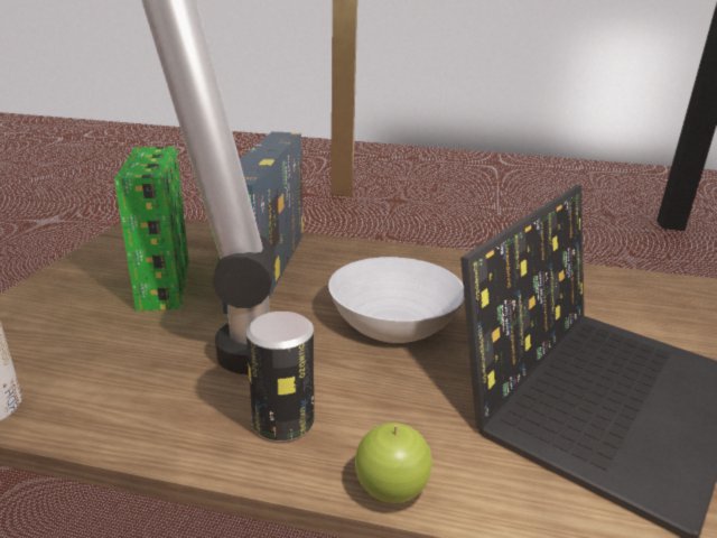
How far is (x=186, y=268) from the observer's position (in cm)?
92.5

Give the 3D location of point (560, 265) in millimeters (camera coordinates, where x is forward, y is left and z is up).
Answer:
(729, -259, 5)

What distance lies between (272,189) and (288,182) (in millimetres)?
101

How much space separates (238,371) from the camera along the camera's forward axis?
0.685m

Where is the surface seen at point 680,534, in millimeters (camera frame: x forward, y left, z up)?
(497, -281, -231)

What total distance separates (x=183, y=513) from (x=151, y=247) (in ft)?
3.148

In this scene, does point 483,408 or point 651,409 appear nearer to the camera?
point 483,408

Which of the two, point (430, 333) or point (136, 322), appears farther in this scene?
point (136, 322)

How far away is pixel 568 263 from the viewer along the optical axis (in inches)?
29.56

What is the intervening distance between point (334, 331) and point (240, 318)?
15.6 centimetres

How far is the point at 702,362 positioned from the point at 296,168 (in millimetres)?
668

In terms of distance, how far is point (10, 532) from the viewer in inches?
54.91

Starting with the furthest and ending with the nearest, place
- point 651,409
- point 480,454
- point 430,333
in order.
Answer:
point 430,333, point 651,409, point 480,454

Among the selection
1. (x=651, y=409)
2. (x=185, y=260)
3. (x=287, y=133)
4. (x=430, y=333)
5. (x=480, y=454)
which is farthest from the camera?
(x=287, y=133)

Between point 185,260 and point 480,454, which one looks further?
point 185,260

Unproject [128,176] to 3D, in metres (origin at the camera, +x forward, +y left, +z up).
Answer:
(0.739, 0.298, 0.120)

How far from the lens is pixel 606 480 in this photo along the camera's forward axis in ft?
1.772

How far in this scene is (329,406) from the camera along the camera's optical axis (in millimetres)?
643

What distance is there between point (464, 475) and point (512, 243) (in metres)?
0.244

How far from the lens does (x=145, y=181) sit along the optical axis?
29.11 inches

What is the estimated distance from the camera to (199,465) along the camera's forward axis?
0.558 m

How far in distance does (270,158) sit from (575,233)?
0.442 m

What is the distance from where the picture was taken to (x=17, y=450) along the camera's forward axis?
0.572 m
